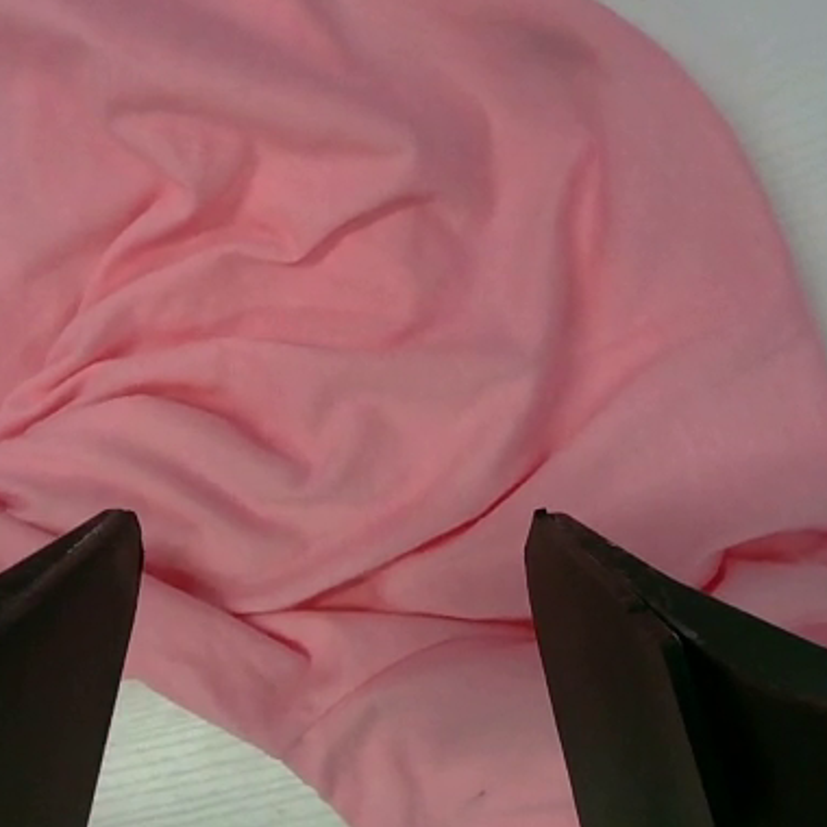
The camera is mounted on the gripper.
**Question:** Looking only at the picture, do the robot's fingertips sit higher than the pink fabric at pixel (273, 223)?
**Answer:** no

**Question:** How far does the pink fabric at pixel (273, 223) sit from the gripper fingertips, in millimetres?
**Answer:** 132 mm

